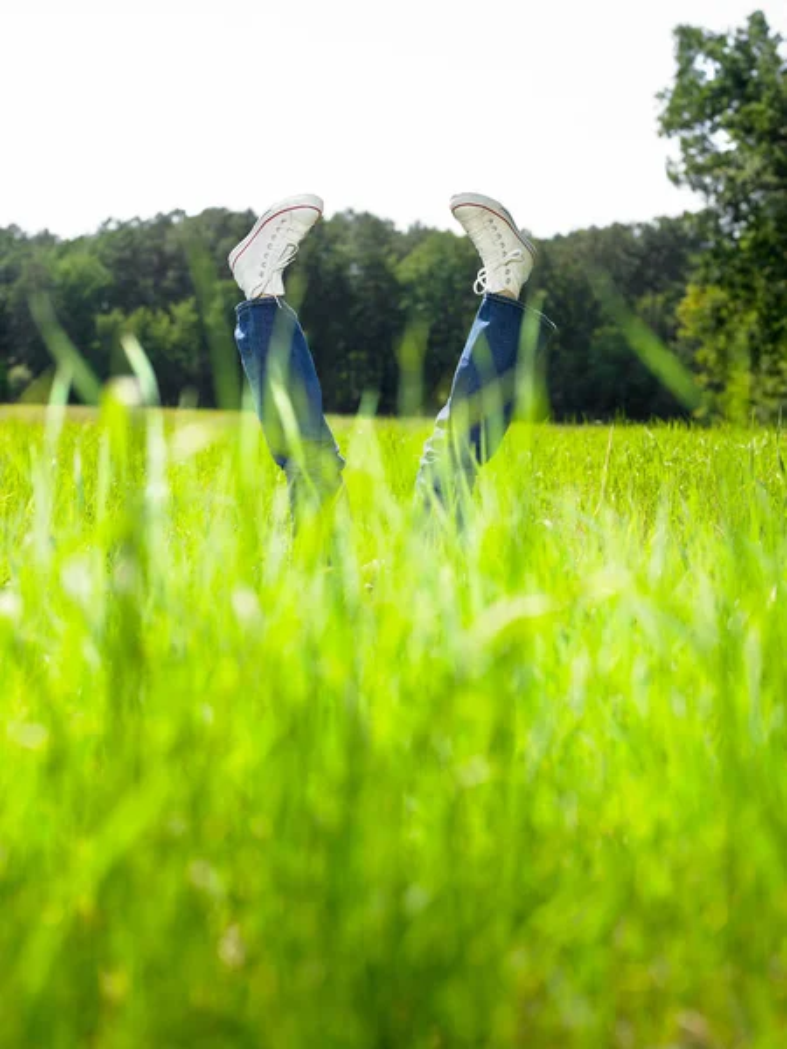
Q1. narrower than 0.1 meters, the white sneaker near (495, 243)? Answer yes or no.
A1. yes

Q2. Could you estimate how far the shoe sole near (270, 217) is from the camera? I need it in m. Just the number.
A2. 2.99

